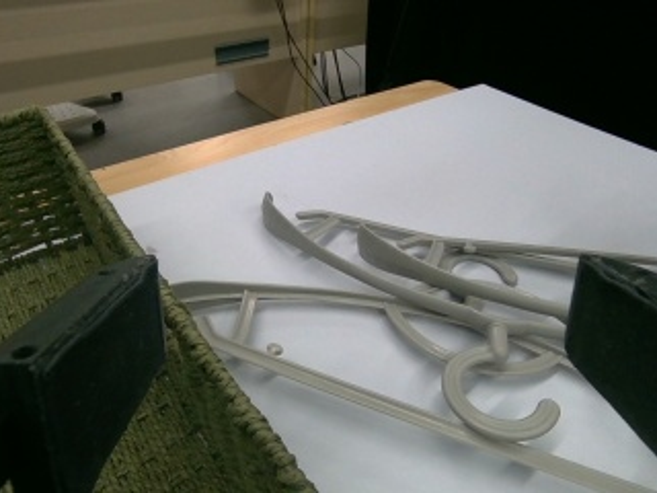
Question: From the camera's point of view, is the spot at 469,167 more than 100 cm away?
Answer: No.

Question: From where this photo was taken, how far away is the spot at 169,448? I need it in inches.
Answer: Approximately 9.5 in.

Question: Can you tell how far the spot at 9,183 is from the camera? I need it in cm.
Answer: 31.3 cm.

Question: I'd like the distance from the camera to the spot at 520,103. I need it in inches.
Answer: Close to 25.8 in.

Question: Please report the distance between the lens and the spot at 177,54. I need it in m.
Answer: Depth: 1.413 m.

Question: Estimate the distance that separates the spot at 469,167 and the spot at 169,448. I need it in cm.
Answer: About 41.4 cm, straight-line.

